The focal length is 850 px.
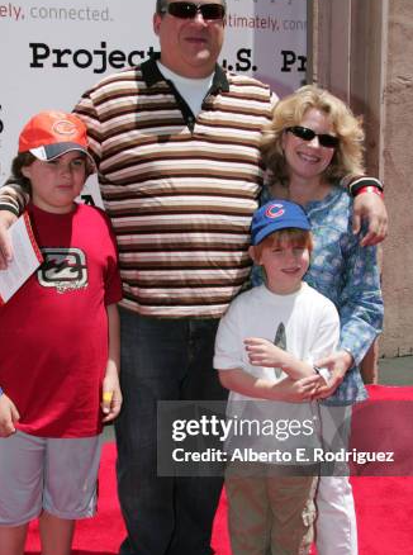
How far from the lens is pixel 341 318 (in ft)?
9.06

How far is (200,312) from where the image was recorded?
108 inches

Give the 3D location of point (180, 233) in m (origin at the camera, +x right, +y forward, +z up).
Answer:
(-0.08, 2.73, 0.14)

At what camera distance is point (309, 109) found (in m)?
2.72

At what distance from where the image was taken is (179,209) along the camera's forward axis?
2.73m

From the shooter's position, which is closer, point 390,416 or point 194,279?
point 194,279

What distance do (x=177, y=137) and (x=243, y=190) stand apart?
0.90 ft

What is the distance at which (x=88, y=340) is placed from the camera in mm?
2625

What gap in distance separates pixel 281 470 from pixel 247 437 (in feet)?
0.48

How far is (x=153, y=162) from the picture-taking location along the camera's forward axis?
2.74 metres

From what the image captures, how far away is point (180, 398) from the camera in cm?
295

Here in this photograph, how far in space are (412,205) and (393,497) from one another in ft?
9.85

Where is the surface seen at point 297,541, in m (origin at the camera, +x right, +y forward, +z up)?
(0.29, 2.67, -0.84)

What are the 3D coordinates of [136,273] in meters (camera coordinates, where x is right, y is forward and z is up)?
(-0.23, 2.79, 0.01)

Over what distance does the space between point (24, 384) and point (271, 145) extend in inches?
43.5

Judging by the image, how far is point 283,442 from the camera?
2.62 m

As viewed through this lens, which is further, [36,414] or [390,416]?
[390,416]

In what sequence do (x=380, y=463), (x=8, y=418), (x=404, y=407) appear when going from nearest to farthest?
(x=8, y=418)
(x=380, y=463)
(x=404, y=407)

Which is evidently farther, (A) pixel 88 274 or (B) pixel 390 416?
(B) pixel 390 416

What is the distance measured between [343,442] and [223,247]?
29.6 inches

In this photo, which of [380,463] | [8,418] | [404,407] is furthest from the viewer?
[404,407]

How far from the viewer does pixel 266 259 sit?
2571 millimetres

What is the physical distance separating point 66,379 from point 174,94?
100 centimetres
